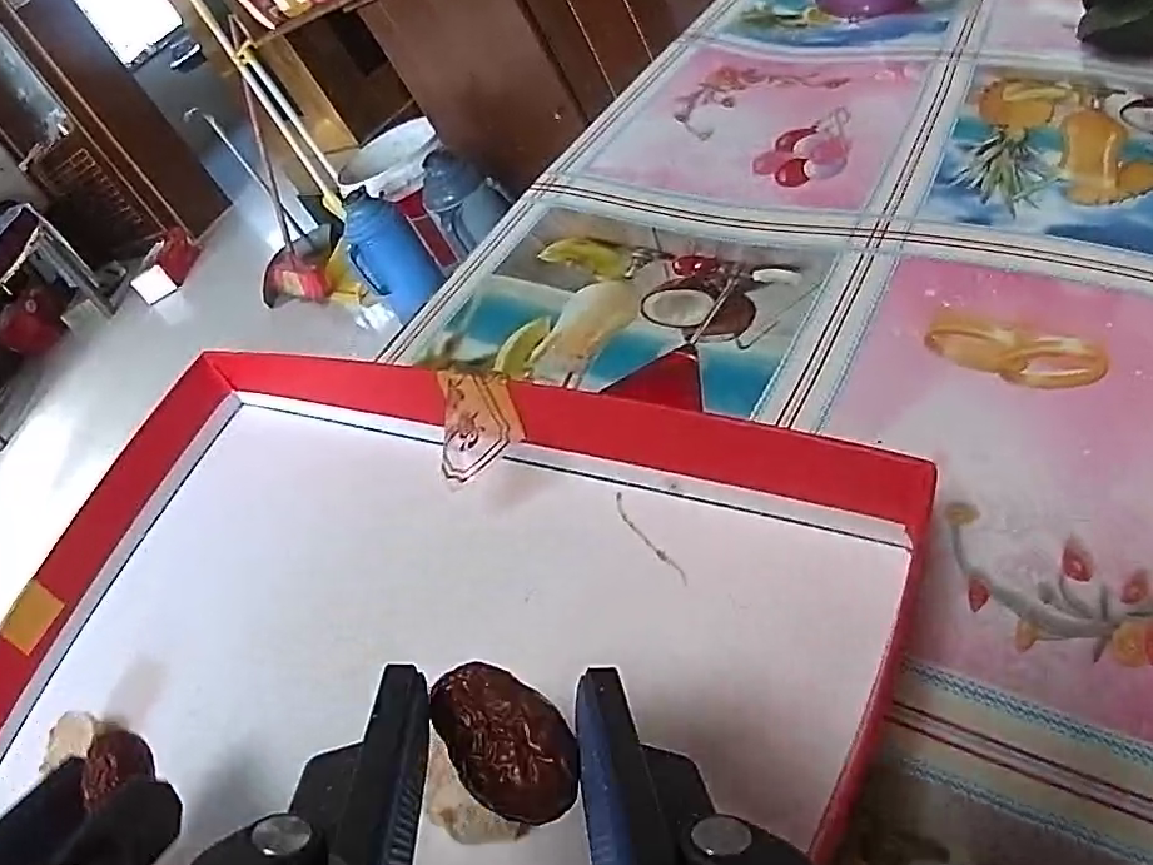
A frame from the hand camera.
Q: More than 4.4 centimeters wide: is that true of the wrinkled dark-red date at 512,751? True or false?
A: false
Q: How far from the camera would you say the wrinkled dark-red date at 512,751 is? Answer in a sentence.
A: The distance between the camera and the wrinkled dark-red date at 512,751 comes out to 11.2 centimeters.
